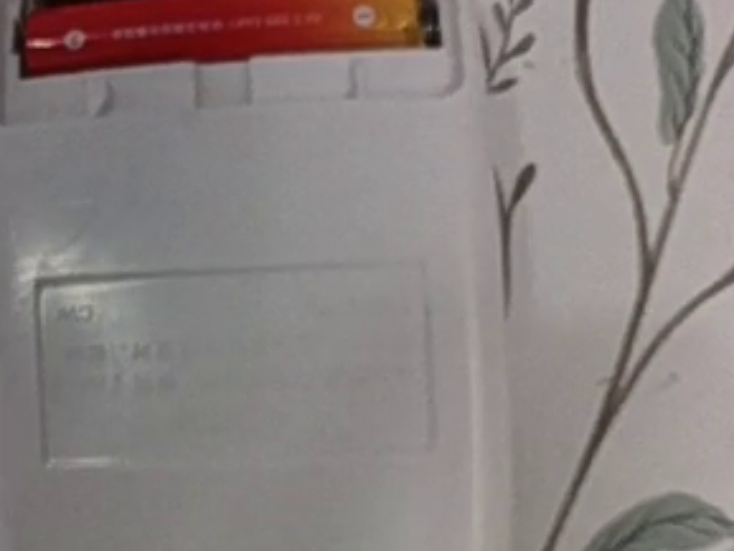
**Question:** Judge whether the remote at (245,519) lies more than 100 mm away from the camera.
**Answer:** no

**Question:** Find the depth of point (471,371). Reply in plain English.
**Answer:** The z-distance from the camera to point (471,371) is 81 mm.

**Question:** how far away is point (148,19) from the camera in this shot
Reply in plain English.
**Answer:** The range from the camera to point (148,19) is 88 mm.

